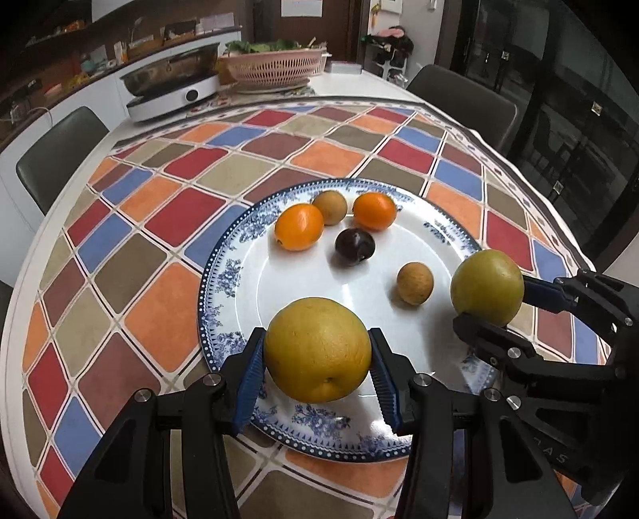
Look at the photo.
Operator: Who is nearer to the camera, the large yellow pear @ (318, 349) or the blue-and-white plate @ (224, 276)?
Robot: The large yellow pear
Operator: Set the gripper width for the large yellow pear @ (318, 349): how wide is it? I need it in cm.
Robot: 4.3 cm
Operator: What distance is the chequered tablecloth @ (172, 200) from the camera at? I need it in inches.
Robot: 8.6 in
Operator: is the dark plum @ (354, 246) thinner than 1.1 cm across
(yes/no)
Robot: No
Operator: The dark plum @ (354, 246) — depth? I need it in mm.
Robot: 160 mm
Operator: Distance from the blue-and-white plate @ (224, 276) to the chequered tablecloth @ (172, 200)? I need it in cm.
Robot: 13.5 cm
